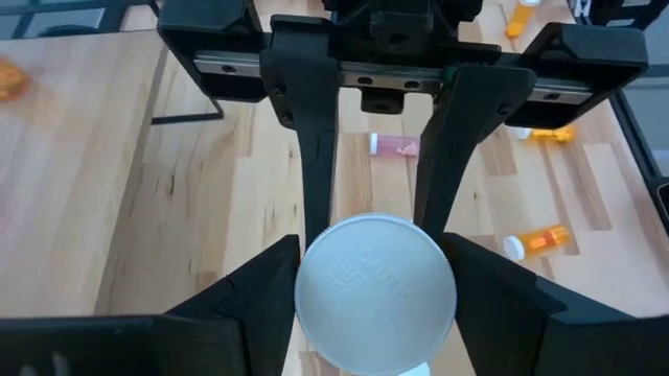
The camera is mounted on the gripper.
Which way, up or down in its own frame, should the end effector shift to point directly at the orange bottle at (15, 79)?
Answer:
Up.
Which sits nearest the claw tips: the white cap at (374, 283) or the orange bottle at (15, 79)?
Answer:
The white cap.
